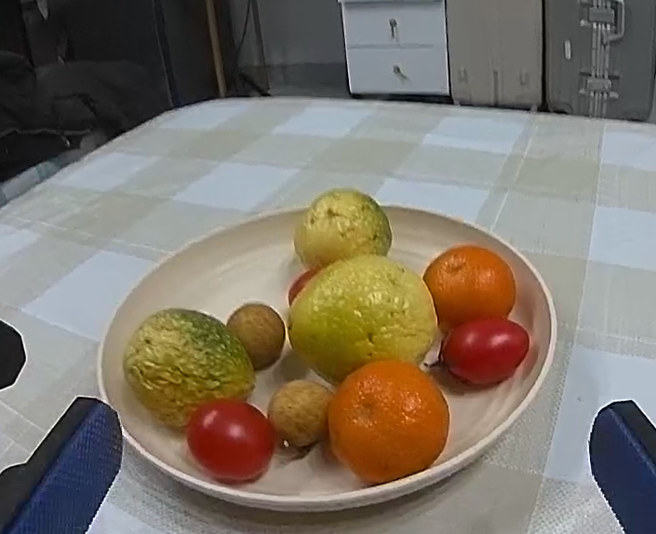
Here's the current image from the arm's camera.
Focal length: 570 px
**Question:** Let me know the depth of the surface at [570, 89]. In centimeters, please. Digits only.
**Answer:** 144.8

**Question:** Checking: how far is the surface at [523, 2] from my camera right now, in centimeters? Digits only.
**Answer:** 141.6

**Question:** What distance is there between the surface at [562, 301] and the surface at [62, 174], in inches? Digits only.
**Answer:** 18.5

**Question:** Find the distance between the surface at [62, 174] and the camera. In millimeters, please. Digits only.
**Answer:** 522

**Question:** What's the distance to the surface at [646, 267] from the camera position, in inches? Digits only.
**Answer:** 11.3

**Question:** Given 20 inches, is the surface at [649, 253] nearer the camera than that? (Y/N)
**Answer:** Y

